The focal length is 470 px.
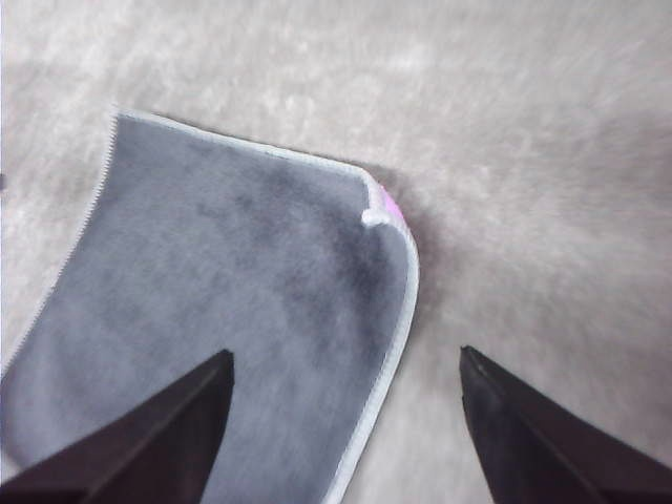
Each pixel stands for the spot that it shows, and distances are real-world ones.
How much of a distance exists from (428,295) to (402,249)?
0.91 inches

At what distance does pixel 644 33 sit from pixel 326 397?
20.0 cm

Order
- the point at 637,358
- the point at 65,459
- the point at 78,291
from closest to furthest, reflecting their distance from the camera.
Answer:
the point at 65,459, the point at 637,358, the point at 78,291

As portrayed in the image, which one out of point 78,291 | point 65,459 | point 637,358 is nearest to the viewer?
point 65,459

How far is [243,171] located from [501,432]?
0.21m

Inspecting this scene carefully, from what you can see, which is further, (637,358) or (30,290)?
(30,290)

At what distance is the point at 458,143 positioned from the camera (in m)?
0.21

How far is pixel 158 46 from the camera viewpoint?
0.36m

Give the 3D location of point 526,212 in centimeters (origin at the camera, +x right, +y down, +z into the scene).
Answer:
(7.3, -1.5, 19.0)

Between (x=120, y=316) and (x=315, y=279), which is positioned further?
(x=120, y=316)

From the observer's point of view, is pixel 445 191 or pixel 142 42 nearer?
pixel 445 191

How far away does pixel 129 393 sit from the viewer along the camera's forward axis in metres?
0.26

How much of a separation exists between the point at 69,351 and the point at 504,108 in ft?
0.92

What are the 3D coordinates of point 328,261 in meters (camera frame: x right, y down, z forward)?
(-0.008, 0.005, 0.226)

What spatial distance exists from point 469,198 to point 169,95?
0.780ft

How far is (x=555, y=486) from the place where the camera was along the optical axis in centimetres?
7.8

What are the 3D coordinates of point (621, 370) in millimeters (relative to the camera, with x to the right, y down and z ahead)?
(92, 40, 158)

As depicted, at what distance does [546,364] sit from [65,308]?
28.7 cm

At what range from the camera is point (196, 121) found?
312 millimetres

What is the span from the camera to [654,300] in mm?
161

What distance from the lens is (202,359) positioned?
0.798 ft

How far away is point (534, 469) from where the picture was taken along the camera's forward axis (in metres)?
0.09

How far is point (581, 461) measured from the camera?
7.4 centimetres
